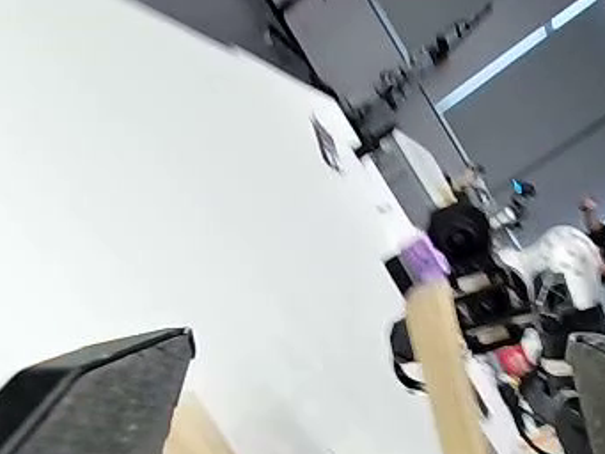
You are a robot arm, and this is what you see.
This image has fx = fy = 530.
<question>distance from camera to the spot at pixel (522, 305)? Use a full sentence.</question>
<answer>The camera sees the spot at pixel (522, 305) at a depth of 13.8 inches.</answer>
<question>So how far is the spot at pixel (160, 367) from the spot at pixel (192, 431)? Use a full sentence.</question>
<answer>The distance from the spot at pixel (160, 367) to the spot at pixel (192, 431) is 10.5 inches.</answer>
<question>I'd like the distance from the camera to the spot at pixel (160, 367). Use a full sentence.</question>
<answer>The estimated depth of the spot at pixel (160, 367) from the camera is 3.7 inches.</answer>
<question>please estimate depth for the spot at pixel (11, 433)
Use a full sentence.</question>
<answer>As far as I can tell, the spot at pixel (11, 433) is 2.4 inches from the camera.</answer>
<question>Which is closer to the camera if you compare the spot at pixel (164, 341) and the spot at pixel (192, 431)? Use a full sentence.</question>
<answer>Looking at the spot at pixel (164, 341) and the spot at pixel (192, 431), what sits nearer the lens is the spot at pixel (164, 341).</answer>
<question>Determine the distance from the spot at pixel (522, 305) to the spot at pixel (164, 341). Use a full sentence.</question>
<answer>The distance of the spot at pixel (522, 305) from the spot at pixel (164, 341) is about 12.2 inches.</answer>
